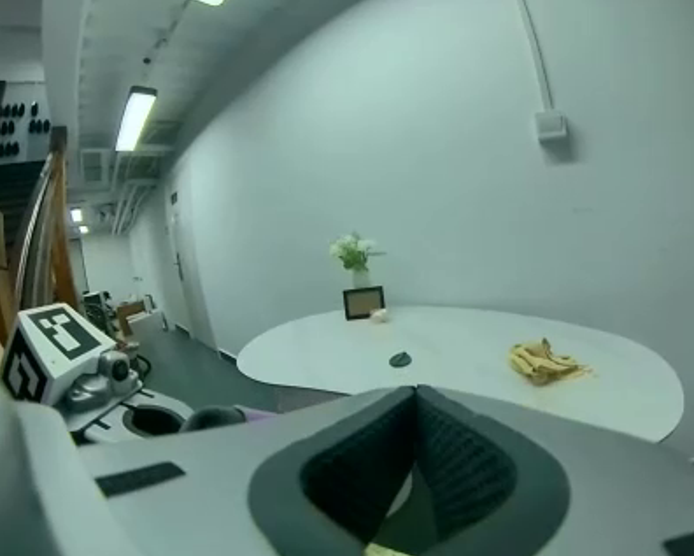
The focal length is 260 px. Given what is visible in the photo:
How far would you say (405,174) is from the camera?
92.5cm

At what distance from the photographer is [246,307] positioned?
2063mm

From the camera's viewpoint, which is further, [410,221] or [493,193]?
[410,221]

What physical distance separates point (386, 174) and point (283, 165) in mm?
691

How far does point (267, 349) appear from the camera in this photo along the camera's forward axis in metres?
0.858

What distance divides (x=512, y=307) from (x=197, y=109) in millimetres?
2973

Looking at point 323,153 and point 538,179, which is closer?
point 538,179

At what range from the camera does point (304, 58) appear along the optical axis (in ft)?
3.822

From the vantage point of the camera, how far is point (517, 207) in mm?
685

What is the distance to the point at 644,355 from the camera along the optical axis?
12.98 inches

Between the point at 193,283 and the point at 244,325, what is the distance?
1.187 metres

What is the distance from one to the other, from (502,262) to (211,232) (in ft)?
7.488

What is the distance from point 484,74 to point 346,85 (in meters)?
0.612

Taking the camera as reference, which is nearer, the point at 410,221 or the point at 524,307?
the point at 524,307

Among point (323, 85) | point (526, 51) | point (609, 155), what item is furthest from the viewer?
point (323, 85)

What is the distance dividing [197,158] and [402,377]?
264.1 centimetres

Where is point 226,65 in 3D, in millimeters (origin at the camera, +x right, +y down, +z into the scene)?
(-1030, -1596, 1739)

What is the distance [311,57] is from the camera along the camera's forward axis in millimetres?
1130

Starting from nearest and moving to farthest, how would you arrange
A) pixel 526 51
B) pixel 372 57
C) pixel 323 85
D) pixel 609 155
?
1. pixel 609 155
2. pixel 526 51
3. pixel 372 57
4. pixel 323 85

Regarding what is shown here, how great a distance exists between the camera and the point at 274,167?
4.819ft

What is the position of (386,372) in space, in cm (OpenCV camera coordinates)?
(8.4, 21.8, 59.2)

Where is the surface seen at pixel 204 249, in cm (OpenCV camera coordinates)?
(-134.1, -24.6, 246.6)

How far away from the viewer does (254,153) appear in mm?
1583
